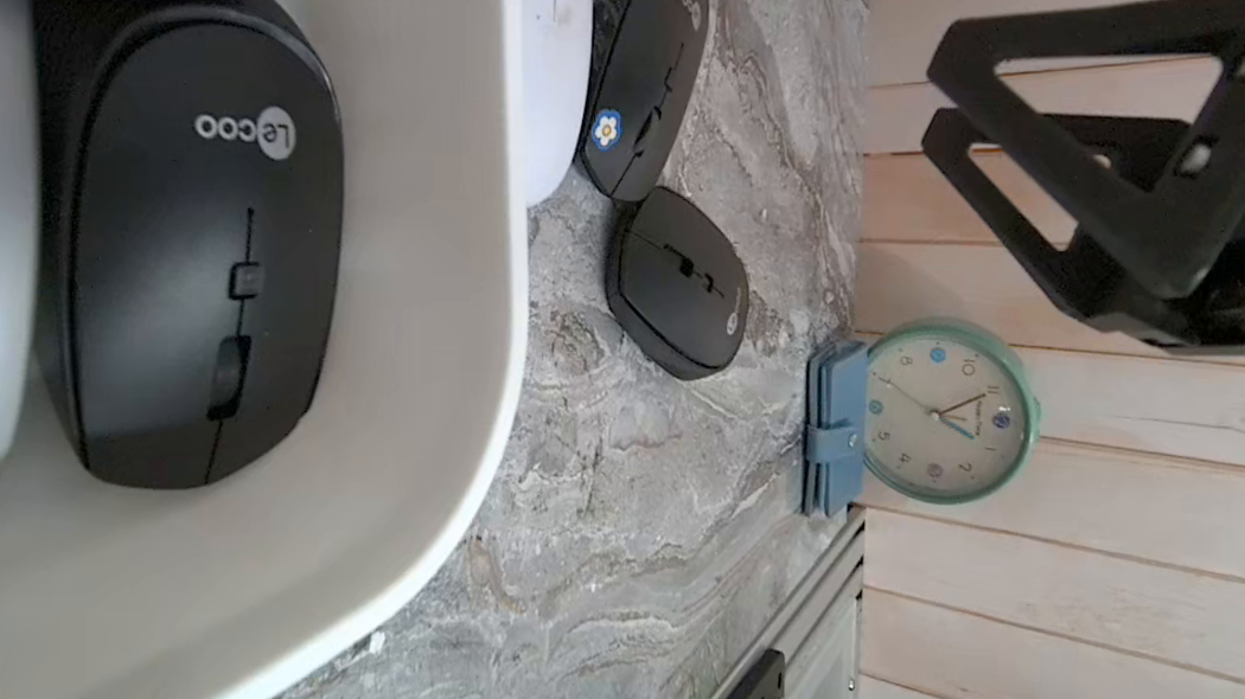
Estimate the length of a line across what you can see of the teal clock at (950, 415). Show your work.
Physical size ≈ 12.5 cm
Edge pixels: (947, 504), (955, 321)
Apparent size = sqrt((955 - 947)^2 + (504 - 321)^2) = 183 px
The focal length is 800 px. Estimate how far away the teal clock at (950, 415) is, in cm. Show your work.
Depth = focal length * physical size / apparent size = 800 * 12.5 / 183 = 54.6 cm
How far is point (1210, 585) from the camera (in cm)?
55.9
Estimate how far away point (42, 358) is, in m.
0.137
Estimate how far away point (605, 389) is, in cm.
31.7
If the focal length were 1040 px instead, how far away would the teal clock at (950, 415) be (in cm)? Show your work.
Depth = focal length * physical size / apparent size = 1040 * 12.5 / 183 = 71.0 cm
